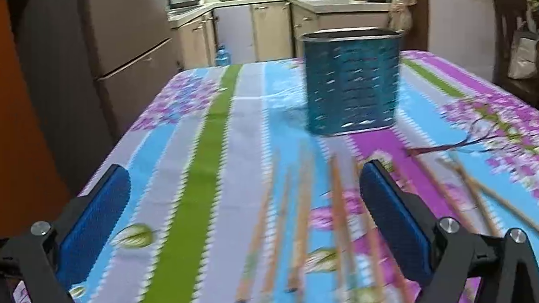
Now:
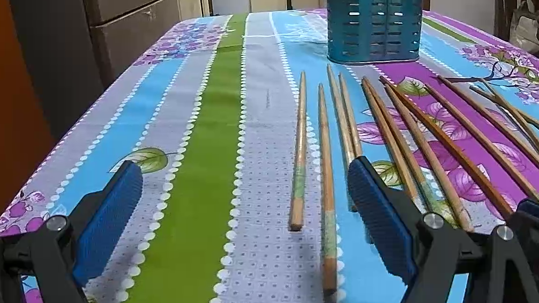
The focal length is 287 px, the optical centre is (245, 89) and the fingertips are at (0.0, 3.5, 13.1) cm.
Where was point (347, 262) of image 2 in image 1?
out of view
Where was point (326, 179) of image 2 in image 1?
[273, 264]
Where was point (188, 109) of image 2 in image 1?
[174, 187]
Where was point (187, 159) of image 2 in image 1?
[169, 237]
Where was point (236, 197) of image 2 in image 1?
[201, 273]
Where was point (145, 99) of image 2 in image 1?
[138, 172]
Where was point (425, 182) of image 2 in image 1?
[355, 271]
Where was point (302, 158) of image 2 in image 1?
[258, 243]
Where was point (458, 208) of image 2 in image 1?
[380, 296]
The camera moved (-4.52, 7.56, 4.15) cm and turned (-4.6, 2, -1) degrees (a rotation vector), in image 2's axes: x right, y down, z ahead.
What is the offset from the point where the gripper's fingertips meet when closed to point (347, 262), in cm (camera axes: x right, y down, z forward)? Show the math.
In image 1: out of view, so can't triangulate
Depth by eye: about 13.5 cm
Right of the camera: about 5.9 cm
Down from the camera: about 10.0 cm
Offset = (right, down, depth) - fingertips = (5.9, 10.0, 13.5) - (0.0, 3.5, 13.1) = (5.9, 6.5, 0.4) cm
Between the fingers? no
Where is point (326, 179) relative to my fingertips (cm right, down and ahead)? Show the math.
In image 1: (273, 264)
Lens distortion: large, but it has little effect on this depth
Corrected for the turn = (273, 264) rotated by (4.6, -2, 1) degrees = (259, 234)
Disparity in x = 259 - 326 = -67 px
Pixels from centre = 259 - 245 = 14 px
Depth = (focal length * move right - pixels from centre * move ahead) / disparity = (287 * (-4.52) - 14 * 4.15) / (-67) = (-1297.24 - 58.1) / (-67) = -1355.34 / (-67) = 20.2 cm
Right of the camera: about 6.1 cm
Down from the camera: about 6.8 cm
Offset = (right, down, depth) - fingertips = (6.1, 6.8, 20.2) - (0.0, 3.5, 13.1) = (6.1, 3.3, 7.1) cm
Between the fingers? no
